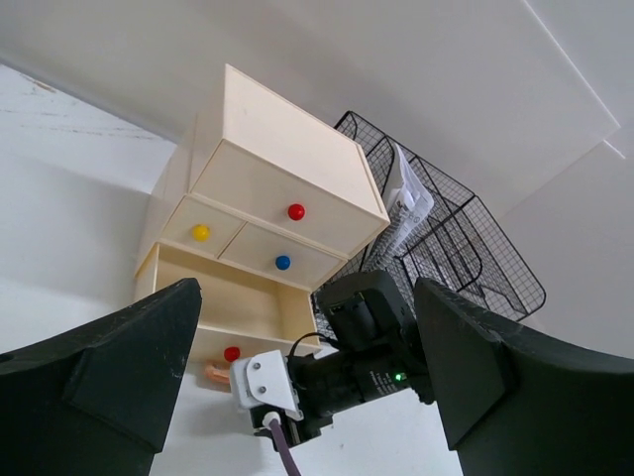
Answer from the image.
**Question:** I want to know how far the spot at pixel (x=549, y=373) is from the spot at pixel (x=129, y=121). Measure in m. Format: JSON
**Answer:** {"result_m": 0.754}

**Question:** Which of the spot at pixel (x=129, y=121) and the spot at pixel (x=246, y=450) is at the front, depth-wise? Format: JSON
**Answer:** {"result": "spot at pixel (x=246, y=450)"}

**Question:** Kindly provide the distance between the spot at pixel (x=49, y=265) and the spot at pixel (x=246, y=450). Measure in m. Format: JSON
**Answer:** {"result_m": 0.306}

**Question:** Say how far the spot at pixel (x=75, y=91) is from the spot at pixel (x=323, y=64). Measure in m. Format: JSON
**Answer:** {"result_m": 0.422}

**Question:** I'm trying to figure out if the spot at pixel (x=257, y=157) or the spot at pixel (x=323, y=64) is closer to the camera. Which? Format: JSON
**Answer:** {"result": "spot at pixel (x=257, y=157)"}

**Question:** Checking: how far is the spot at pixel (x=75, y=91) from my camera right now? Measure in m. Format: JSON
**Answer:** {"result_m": 0.642}

